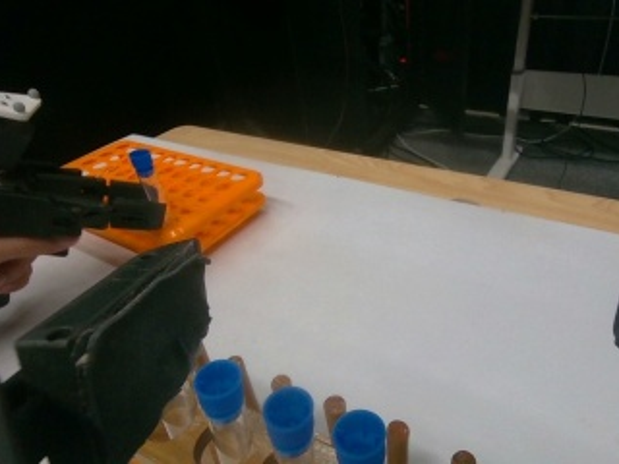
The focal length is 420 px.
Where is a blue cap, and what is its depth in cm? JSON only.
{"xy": [289, 403], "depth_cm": 13.6}
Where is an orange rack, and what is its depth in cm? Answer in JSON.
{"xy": [215, 198], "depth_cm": 40.2}
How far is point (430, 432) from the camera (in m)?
0.253
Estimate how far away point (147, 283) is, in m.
0.073
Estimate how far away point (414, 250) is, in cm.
39.1
